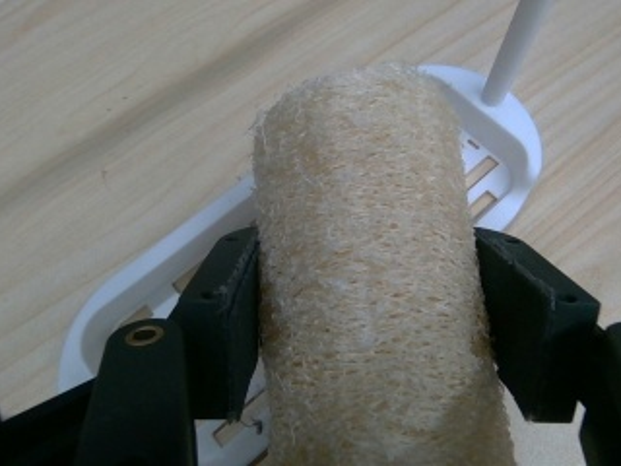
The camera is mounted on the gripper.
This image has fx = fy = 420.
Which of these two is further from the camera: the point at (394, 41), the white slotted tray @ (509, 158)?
the point at (394, 41)

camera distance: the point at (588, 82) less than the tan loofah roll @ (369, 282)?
no

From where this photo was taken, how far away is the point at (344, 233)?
2.6 inches

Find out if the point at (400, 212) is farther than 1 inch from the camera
yes

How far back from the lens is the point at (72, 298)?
5.6 inches

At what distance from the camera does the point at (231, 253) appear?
3.3 inches

